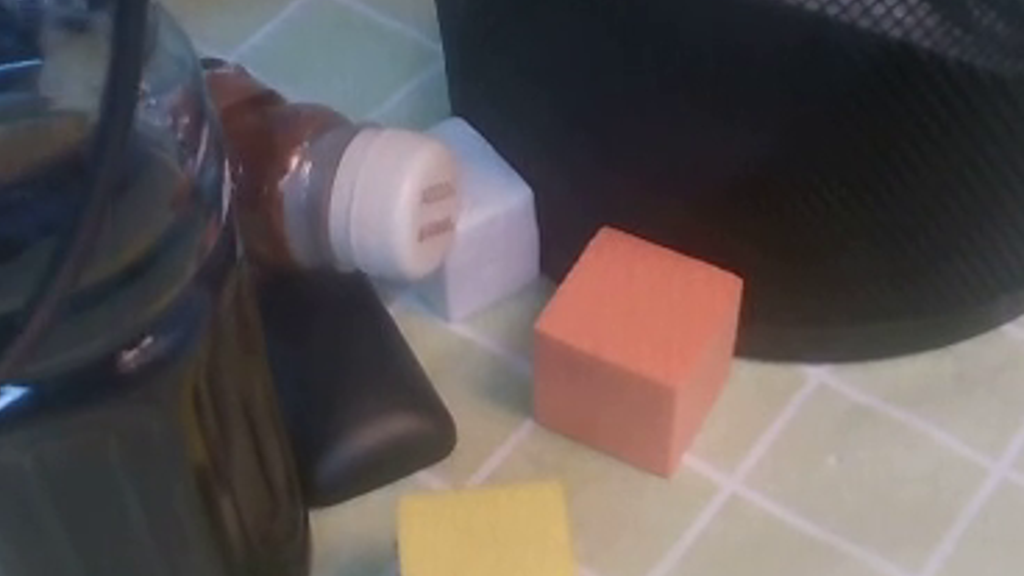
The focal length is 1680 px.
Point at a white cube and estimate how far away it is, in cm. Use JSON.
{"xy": [493, 265], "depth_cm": 39.9}
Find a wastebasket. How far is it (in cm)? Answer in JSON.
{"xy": [827, 1], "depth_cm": 33.0}
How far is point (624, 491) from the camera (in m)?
0.380
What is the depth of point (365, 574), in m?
0.366
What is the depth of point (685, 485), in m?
0.381
